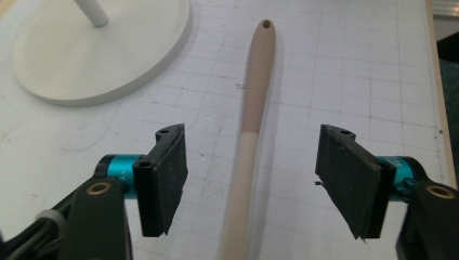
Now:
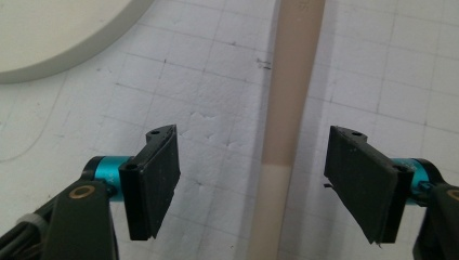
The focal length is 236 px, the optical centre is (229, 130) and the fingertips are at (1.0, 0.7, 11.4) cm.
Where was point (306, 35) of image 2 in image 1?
[264, 68]
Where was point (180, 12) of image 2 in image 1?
[191, 62]
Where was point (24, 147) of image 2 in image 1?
[93, 141]
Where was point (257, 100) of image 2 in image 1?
[238, 105]
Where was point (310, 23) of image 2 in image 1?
[265, 61]
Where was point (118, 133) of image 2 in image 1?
[152, 130]
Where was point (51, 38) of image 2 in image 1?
[116, 79]
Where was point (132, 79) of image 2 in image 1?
[162, 99]
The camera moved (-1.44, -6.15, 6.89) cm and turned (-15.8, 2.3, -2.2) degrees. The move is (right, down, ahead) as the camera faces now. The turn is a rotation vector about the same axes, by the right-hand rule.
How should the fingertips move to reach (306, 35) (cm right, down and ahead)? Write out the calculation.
Match in image 1: (264, 68)
Lens distortion: small
With the camera's turn undone = (264, 68) rotated by (15.8, -2.3, 2.2) degrees = (262, -7)
Parallax in x = 262 - 306 = -44 px
Pixels from centre = 262 - 229 = 33 px
Depth = (focal length × move right - pixels from centre × move ahead) / parallax = (236 × (-1.44) - 33 × 6.89) / (-44) = (-339.84 - 227.37) / (-44) = -567.21 / (-44) = 12.9 cm
Right of the camera = (x - centre x) × depth / focal length = (306 - 229) × 12.9 / 236 = 4.2 cm
Down from the camera = (y - centre y) × depth / focal length = (35 - 130) × 12.9 / 236 = -5.2 cm
From the fingertips = (right, down, depth) - fingertips = (4.2, -5.2, 12.9) - (1.0, 0.7, 11.4) = (3.2, -5.9, 1.5) cm
Is that point where the fingertips would close? no
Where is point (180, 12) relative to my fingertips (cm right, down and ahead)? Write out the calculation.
Match in image 1: (191, 62)
Lens distortion: small
With the camera's turn undone = (191, 62) rotated by (15.8, -2.3, 2.2) degrees = (180, -20)
Parallax in y = -20 - 12 = -32 px
Pixels from centre = -20 - 130 = -150 px
Depth = (focal length × move down - pixels from centre × move ahead) / parallax = (236 × (-6.15) - (-150) × 6.89) / (-32) = (-1451.4 - (-1033.5)) / (-32) = -417.9 / (-32) = 13.1 cm
Right of the camera = (x - centre x) × depth / focal length = (180 - 229) × 13.1 / 236 = -2.7 cm
Down from the camera = (y - centre y) × depth / focal length = (12 - 130) × 13.1 / 236 = -6.5 cm
From the fingertips = (right, down, depth) - fingertips = (-2.7, -6.5, 13.1) - (1.0, 0.7, 11.4) = (-3.7, -7.2, 1.7) cm
Is that point where the fingertips would close? no
